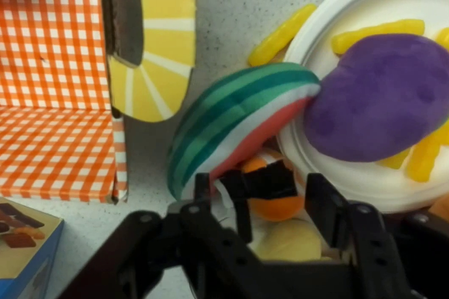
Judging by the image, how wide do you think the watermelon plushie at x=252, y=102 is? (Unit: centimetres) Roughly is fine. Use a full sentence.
The watermelon plushie at x=252, y=102 is approximately 5 cm in width.
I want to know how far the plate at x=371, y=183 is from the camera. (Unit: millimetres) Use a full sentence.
The estimated depth of the plate at x=371, y=183 from the camera is 246 mm.
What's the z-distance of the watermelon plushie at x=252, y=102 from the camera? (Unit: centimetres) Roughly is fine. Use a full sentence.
Seen from the camera, the watermelon plushie at x=252, y=102 lies at a depth of 18 cm.
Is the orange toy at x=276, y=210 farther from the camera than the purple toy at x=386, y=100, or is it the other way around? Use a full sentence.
Depth comparison of the orange toy at x=276, y=210 and the purple toy at x=386, y=100: the farther is the orange toy.
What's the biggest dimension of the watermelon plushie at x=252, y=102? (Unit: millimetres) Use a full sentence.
The true length of the watermelon plushie at x=252, y=102, not its pixel size, is 110 mm.
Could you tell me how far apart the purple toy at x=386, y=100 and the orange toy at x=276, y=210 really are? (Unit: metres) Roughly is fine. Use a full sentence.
Going straight from the purple toy at x=386, y=100 to the orange toy at x=276, y=210 covers 0.10 m.
